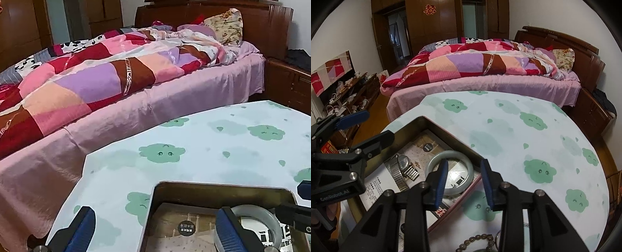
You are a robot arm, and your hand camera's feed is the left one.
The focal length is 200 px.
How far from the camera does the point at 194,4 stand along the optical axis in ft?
6.194

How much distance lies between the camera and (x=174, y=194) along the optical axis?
0.206 meters

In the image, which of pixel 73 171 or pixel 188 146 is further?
pixel 73 171

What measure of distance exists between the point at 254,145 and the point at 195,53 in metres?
1.022

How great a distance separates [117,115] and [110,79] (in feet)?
0.533

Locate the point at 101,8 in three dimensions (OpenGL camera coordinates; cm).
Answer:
(-86.3, 194.4, -287.1)

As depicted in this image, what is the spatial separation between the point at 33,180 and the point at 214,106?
958 millimetres

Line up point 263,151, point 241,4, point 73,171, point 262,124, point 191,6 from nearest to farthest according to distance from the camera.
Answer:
1. point 263,151
2. point 262,124
3. point 73,171
4. point 241,4
5. point 191,6

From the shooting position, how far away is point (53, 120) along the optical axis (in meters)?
0.673

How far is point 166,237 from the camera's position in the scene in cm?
18.5

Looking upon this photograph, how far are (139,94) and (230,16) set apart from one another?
126.2 centimetres

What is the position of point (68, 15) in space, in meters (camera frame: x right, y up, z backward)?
(-1.594, 2.123, -3.174)

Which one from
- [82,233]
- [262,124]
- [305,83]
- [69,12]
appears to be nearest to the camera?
[82,233]

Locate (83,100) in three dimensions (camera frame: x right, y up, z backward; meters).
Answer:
(-0.272, 0.105, -0.748)

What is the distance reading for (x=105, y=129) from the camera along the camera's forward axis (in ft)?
2.473

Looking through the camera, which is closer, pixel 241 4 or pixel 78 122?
pixel 78 122

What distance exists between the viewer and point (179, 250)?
0.561 ft

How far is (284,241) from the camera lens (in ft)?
0.508

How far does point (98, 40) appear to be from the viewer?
191.3cm

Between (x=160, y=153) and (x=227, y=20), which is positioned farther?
(x=227, y=20)

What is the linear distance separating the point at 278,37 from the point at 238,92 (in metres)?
0.687

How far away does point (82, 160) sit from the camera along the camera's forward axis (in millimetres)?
709

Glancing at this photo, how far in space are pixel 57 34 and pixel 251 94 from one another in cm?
344.6
